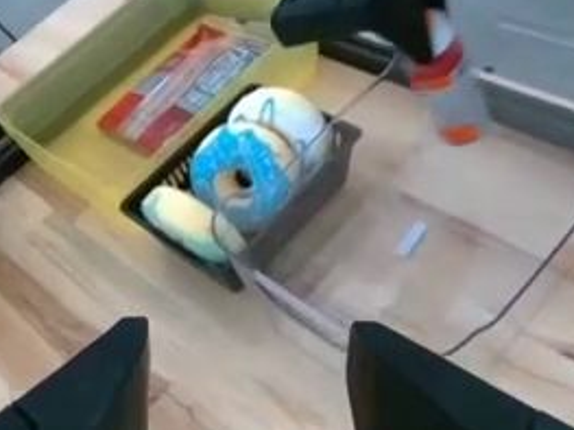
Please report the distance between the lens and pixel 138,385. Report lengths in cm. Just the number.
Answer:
8.7
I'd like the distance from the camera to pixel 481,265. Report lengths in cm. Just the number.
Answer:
51.0
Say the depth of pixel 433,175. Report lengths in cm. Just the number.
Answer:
56.6
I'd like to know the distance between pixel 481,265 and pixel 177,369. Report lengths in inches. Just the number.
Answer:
8.8
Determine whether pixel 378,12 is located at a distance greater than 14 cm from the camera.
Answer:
Yes.
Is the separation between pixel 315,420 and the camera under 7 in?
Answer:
No.
